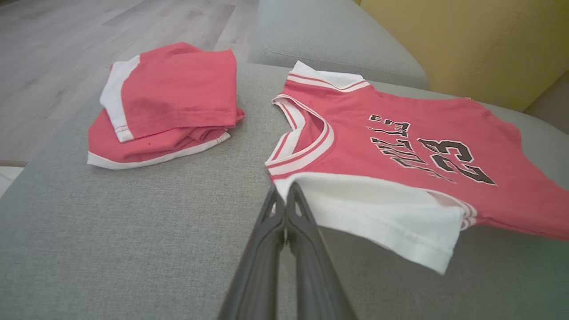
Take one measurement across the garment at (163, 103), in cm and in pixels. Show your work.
Physical span ≈ 16.3 cm
Edge pixels: (95, 120), (236, 86)
Apparent span = √((236 - 95)² + (120 - 86)²) = 145 px
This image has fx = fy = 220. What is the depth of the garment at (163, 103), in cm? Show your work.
Distance = focal length · physical span / apparent span = 220 · 16.3 / 145 = 24.7 cm
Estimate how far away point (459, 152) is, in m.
0.303
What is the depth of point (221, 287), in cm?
18.0
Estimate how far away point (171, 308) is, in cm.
16.8
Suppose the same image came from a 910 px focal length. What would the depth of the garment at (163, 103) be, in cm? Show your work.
Distance = focal length · physical span / apparent span = 910 · 16.3 / 145 = 102.3 cm
